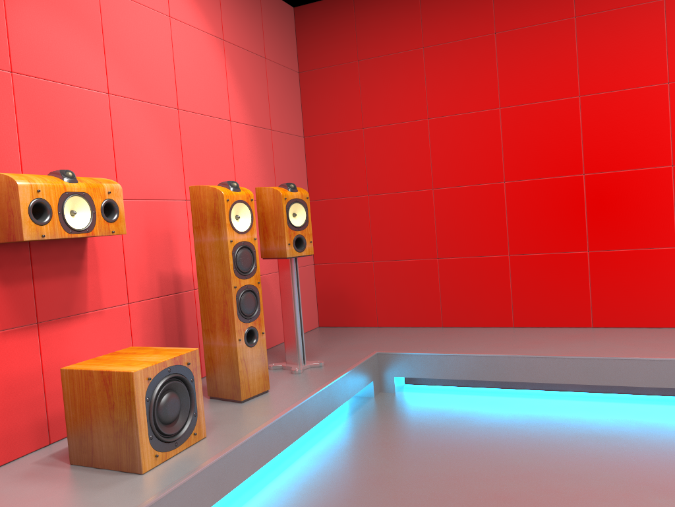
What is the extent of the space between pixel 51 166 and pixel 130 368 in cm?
100

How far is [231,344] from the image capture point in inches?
108

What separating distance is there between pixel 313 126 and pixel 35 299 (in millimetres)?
2684

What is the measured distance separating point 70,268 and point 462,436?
1.95 metres

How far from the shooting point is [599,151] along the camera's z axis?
12.2 ft

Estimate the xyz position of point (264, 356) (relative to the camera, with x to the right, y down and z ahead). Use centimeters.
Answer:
(-36, 51, 288)

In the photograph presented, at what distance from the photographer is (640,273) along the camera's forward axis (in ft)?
12.1

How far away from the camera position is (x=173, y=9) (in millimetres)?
3218

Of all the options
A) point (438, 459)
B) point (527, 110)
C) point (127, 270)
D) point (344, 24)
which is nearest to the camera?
point (438, 459)

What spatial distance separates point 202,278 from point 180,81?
3.85 feet

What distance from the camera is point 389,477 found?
2.41 metres

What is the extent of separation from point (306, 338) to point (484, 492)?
2178mm

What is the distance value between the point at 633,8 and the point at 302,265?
2.76 m

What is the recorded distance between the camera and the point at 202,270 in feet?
9.25

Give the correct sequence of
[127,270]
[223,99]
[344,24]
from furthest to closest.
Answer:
1. [344,24]
2. [223,99]
3. [127,270]

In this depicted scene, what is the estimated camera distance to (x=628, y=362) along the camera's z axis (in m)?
3.03

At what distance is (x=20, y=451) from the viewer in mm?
2263

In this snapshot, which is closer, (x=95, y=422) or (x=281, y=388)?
(x=95, y=422)

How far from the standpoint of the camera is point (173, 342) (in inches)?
122

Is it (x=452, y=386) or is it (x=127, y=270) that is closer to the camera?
(x=127, y=270)

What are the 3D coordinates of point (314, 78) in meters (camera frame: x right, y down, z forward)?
(-0.18, -1.34, 4.50)

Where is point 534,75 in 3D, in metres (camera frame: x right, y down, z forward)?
(1.30, -1.17, 3.85)
